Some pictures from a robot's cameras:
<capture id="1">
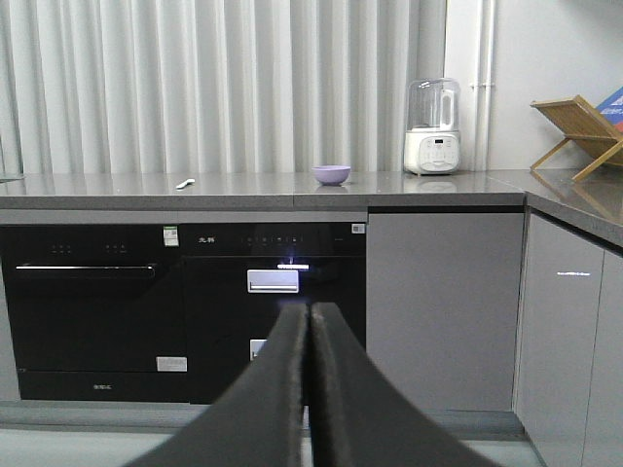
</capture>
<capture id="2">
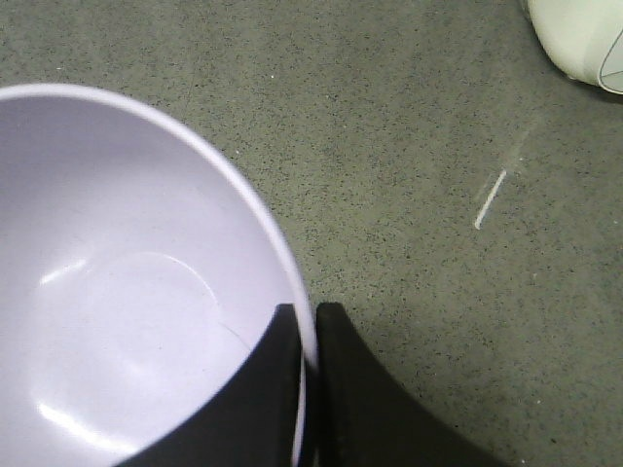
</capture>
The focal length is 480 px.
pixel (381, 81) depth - 0.6 meters.
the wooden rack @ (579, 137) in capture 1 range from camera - 1.8 meters.
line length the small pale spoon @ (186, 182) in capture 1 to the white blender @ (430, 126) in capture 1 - 0.9 meters.
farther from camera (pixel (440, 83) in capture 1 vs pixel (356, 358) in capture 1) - Pixel (440, 83) in capture 1.
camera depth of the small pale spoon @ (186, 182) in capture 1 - 1.7 meters.
